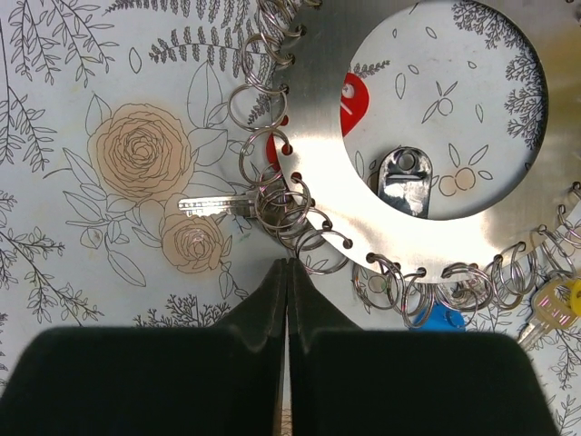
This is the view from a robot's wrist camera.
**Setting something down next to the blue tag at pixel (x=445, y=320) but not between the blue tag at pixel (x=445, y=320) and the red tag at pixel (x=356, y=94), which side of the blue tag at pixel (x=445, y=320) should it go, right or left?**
right

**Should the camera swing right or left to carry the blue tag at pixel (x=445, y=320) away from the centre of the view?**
left

